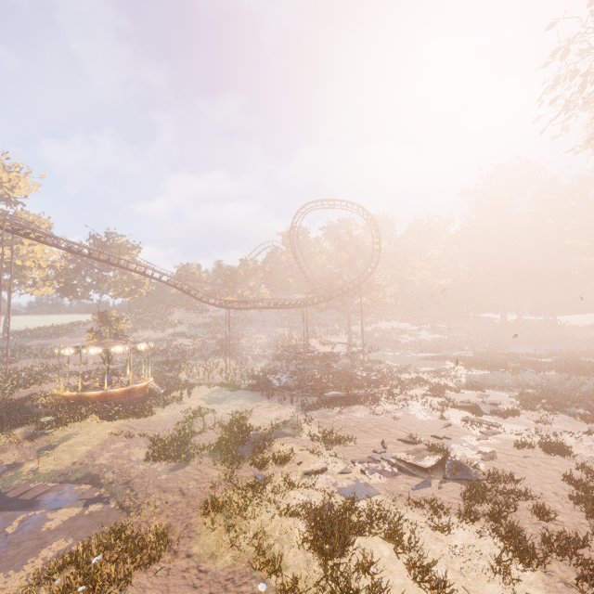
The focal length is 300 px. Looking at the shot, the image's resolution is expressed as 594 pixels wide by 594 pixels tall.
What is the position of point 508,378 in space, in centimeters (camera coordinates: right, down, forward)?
(2098, 807, 2952)

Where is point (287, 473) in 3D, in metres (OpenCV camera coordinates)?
(-0.42, 7.67, 12.88)

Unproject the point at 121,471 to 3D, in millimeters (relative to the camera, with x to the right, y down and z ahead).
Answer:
(-8462, 8372, 14289)

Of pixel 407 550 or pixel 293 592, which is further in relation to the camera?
pixel 407 550

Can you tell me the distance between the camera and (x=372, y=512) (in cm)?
1039

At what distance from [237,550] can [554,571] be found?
8950mm

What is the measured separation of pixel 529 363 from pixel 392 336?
27.7 metres

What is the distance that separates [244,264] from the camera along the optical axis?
5944 cm

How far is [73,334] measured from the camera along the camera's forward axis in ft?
192

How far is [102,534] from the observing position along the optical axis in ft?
34.8

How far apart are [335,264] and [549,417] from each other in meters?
34.4

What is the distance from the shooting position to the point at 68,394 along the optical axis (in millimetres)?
24766

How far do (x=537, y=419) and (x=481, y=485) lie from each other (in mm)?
11590

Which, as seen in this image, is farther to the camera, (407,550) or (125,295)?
(125,295)

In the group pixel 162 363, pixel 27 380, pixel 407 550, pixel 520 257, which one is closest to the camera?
pixel 407 550

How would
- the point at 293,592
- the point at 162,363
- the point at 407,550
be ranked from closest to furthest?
the point at 293,592
the point at 407,550
the point at 162,363

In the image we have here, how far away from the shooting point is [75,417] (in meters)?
21.4

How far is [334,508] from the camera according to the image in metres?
11.3

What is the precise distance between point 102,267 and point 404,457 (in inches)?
2187

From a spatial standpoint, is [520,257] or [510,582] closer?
[510,582]

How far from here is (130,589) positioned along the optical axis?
7.72m

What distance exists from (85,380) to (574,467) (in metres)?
37.2

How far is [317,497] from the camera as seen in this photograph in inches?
462
